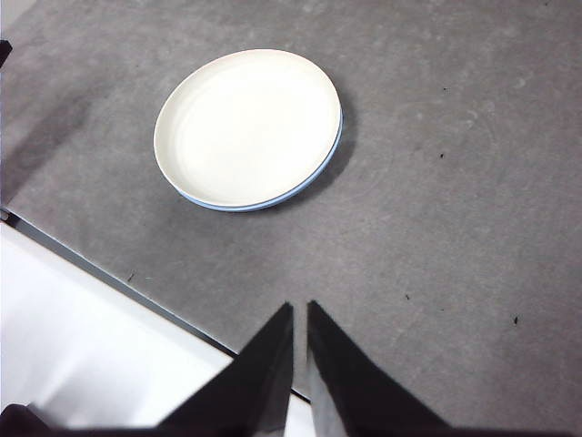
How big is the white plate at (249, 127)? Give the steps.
True span ≈ 20.1 cm
Opposite edges: (163, 172), (333, 87)
Span in pixels = √((333 - 163)² + (172 - 87)²) = 190 px
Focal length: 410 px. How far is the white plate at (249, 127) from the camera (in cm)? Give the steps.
Distance = focal length · true span / span in pixels = 410 · 20.1 / 190 = 43.4 cm
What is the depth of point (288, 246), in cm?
38.9
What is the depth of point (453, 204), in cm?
37.4
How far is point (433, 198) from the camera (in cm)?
38.1
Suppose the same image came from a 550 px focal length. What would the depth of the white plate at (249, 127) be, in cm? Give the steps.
Distance = focal length · true span / span in pixels = 550 · 20.1 / 190 = 58.2 cm
